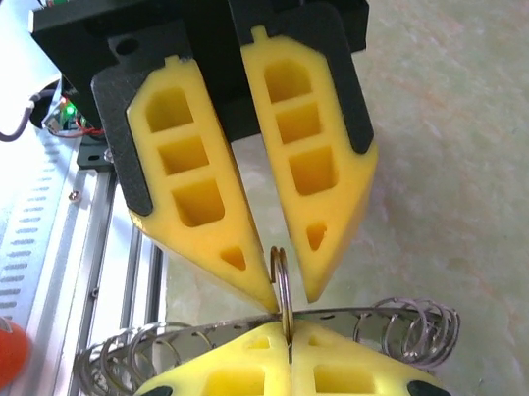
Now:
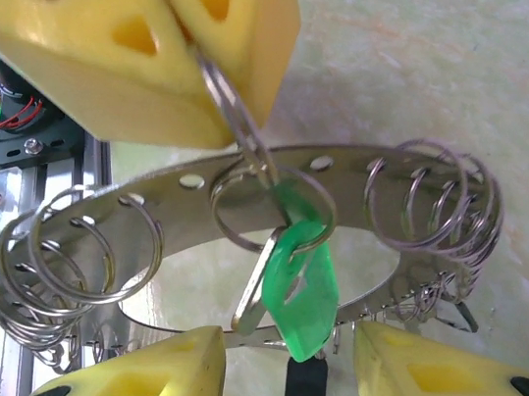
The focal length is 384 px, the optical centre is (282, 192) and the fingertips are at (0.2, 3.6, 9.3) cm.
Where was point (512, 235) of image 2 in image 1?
[511, 317]
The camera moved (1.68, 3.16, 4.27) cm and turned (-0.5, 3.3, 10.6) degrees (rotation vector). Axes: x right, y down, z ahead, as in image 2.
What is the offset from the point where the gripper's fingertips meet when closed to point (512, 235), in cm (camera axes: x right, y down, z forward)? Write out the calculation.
Same point in image 1: (511, 317)
Lens distortion: small
With the camera's turn undone = (511, 317) rotated by (0.5, -3.3, -10.6) degrees = (499, 269)
Disparity in y = 269 - 235 = 34 px
Pixels from centre = 269 - 192 = 77 px
Depth = (focal length * move down - pixels from centre * move ahead) / disparity = (384 * 3.16 - 77 * 4.27) / 34 = (1213.44 - 328.79) / 34 = 884.65 / 34 = 26.0 cm
Right of the camera ~ 15.8 cm
Down from the camera ~ 2.9 cm
From the fingertips = (right, down, depth) - fingertips = (15.8, 2.9, 26.0) - (0.2, 3.6, 9.3) = (15.6, -0.7, 16.7) cm
Would closing now pinch that exact spot? no
